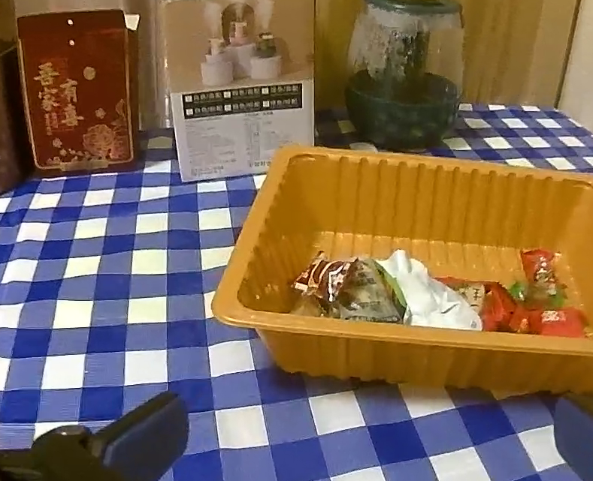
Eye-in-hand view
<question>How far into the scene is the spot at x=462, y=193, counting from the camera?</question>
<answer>Depth: 43.8 centimeters.</answer>
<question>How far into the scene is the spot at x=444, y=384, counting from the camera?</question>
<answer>Depth: 32.4 centimeters.</answer>
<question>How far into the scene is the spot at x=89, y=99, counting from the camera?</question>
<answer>Depth: 50.7 centimeters.</answer>
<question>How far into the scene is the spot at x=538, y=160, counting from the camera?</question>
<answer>Depth: 59.2 centimeters.</answer>
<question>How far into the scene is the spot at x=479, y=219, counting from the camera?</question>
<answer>Depth: 44.2 centimeters.</answer>
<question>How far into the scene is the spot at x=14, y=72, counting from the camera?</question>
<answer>Depth: 48.7 centimeters.</answer>
